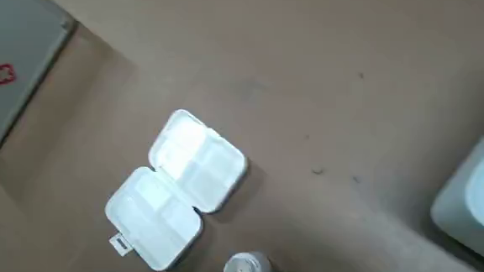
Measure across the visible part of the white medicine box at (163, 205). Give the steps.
Actual span ≈ 15.4 cm
Edges: (133, 247), (216, 132)
Span in pixels = √((216 - 133)² + (247 - 132)²) = 142 px
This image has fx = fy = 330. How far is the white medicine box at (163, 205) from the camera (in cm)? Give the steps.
Depth = focal length · actual span / span in pixels = 330 · 15.4 / 142 = 35.8 cm
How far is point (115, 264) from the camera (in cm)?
38.7
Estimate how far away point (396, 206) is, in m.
0.284
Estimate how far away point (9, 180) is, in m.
0.490
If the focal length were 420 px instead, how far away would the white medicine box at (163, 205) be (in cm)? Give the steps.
Depth = focal length · actual span / span in pixels = 420 · 15.4 / 142 = 45.5 cm
